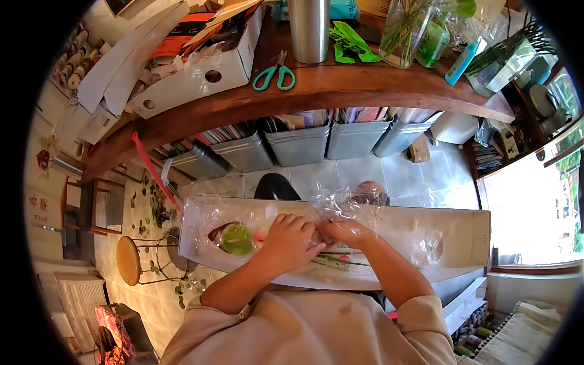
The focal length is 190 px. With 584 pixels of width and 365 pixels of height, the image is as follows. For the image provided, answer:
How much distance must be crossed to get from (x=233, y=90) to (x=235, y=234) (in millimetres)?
377

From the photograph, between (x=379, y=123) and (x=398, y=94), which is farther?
(x=379, y=123)

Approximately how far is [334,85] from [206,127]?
34.9cm

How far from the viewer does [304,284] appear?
0.408m

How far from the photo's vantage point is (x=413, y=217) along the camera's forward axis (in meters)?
0.492

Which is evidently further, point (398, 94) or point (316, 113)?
point (316, 113)

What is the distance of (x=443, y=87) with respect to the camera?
0.430 m

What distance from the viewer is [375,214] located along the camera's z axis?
0.426 m

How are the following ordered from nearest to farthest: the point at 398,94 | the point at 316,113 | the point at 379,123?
the point at 398,94, the point at 316,113, the point at 379,123

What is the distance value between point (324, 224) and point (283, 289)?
19.4 centimetres

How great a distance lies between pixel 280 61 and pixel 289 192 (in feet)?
1.562

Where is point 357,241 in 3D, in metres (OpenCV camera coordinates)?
(0.112, 0.112, 0.408)

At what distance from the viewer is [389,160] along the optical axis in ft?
3.856

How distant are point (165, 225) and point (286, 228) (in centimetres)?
150.3

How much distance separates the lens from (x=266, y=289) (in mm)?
425

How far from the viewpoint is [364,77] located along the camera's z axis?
410 millimetres

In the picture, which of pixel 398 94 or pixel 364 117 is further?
pixel 364 117

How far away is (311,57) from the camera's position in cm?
42.7

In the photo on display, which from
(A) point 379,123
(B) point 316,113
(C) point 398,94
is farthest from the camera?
(A) point 379,123

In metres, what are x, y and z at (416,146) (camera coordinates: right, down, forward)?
(0.754, -0.319, 1.124)

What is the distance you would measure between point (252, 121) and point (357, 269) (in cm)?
64.1

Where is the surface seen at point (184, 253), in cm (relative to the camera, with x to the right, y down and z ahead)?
(-36.9, 18.4, 44.3)

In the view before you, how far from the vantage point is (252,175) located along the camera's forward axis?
4.074 ft
